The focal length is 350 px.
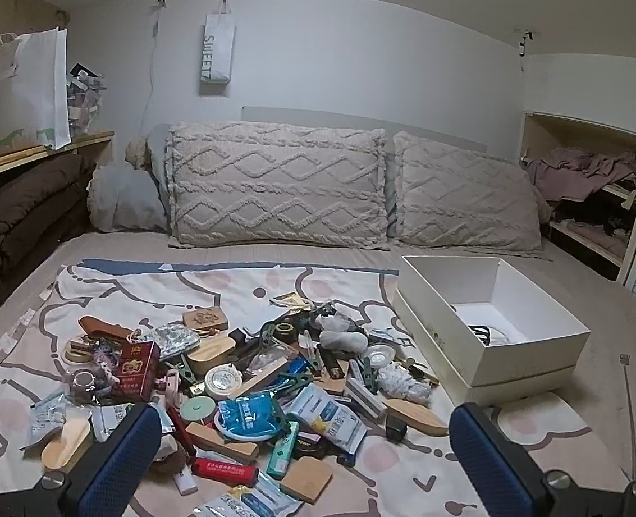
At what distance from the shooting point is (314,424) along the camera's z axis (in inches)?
14.33

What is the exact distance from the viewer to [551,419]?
0.401 m

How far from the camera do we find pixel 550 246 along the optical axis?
4.314ft

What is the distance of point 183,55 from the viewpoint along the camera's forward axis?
117.2cm

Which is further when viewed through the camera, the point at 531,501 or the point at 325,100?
the point at 325,100

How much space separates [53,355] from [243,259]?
21.68 inches

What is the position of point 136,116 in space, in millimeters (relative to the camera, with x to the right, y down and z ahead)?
(-750, -630, 1233)

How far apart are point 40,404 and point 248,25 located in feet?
4.719

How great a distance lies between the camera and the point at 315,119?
4.552 ft

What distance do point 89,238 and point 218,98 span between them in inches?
30.04

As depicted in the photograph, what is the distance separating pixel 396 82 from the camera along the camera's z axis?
1.372m

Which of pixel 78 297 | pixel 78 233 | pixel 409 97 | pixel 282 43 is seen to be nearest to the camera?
pixel 78 297

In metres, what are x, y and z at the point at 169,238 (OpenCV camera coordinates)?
(-0.448, -0.071, 0.985)

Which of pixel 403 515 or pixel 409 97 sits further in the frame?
pixel 409 97

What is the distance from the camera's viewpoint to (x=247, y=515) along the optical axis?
0.836ft

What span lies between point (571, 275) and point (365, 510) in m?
1.191

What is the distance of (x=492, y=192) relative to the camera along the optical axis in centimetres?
116.4

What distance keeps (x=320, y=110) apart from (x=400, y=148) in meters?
0.458

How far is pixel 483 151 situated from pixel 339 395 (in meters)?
1.563

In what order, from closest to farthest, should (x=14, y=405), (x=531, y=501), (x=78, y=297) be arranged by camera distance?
(x=531, y=501), (x=14, y=405), (x=78, y=297)

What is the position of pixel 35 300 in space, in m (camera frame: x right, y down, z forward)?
(-0.527, 0.057, 0.482)

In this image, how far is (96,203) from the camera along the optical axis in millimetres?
890

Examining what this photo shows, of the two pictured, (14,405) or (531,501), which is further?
(14,405)
